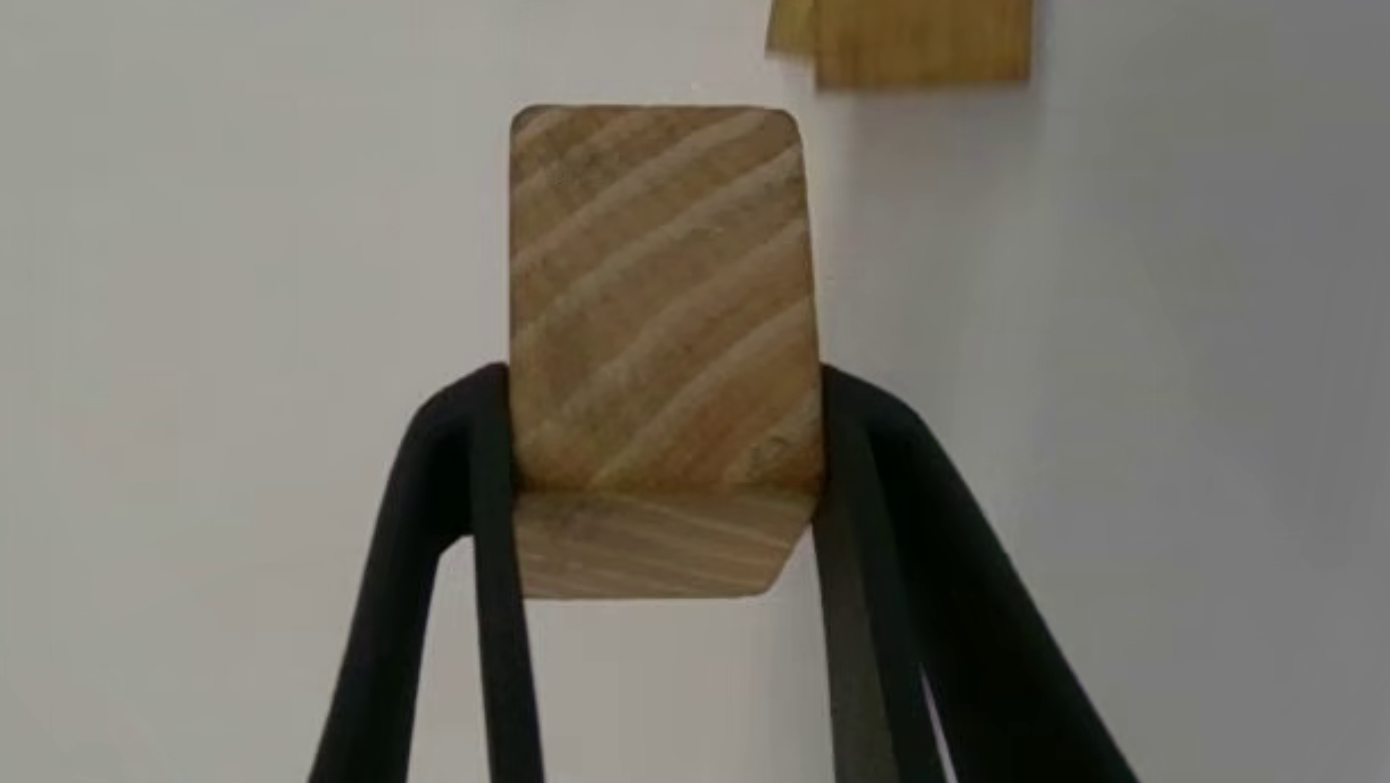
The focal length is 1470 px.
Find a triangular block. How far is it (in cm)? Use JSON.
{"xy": [663, 338], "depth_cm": 11.6}
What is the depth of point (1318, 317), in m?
0.24
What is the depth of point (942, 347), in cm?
26.0
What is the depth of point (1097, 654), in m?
0.27
